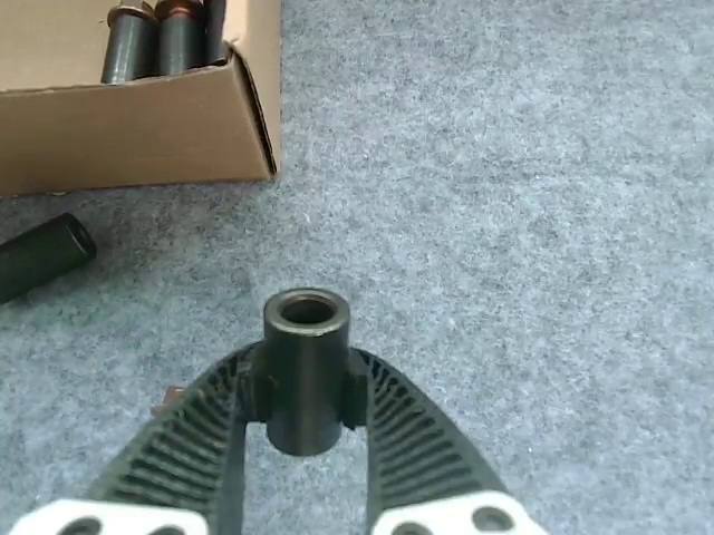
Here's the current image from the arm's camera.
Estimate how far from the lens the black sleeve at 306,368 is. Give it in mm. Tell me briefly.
Looks like 104 millimeters.
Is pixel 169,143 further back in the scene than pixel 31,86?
Nope
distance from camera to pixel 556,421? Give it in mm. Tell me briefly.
It's 163 millimeters away.
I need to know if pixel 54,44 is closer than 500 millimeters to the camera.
Yep
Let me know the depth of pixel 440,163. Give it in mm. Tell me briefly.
I'd estimate 197 millimeters.
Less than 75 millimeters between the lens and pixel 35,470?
Nope
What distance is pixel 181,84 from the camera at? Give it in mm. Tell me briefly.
Maybe 131 millimeters.
